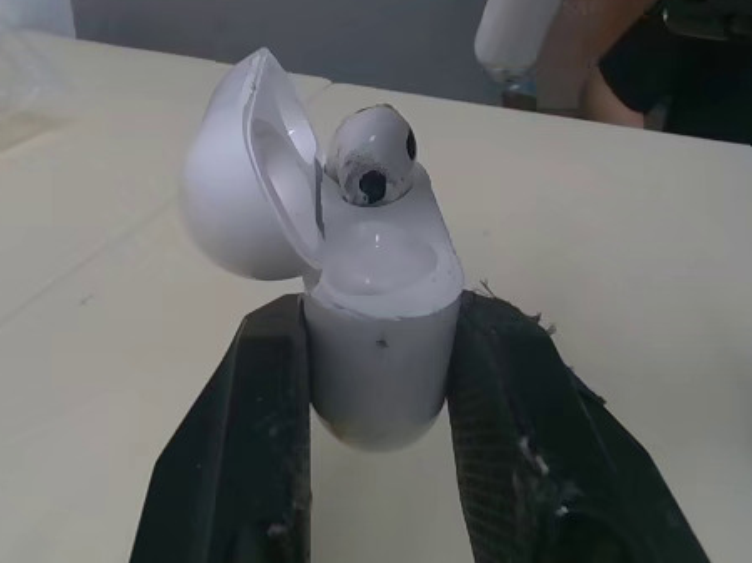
In the real world, how wide is the earbud?
Approximately 1.2 cm.
What's the depth of the earbud in this frame?
Somewhere near 8.5 cm.
